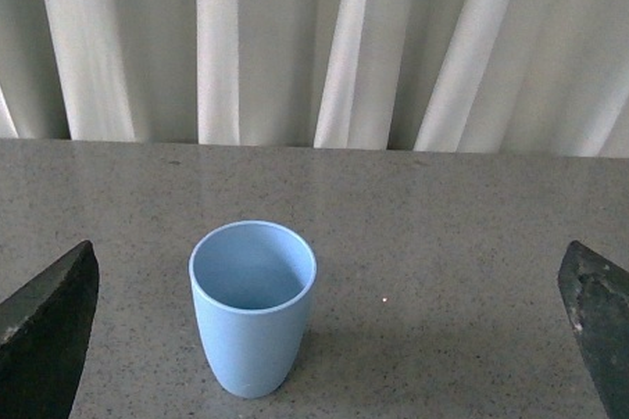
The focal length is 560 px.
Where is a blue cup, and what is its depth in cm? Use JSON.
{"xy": [252, 268], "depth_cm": 39.1}
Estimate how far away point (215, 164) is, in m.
0.623
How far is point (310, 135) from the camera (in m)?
0.680
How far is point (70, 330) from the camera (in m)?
0.087
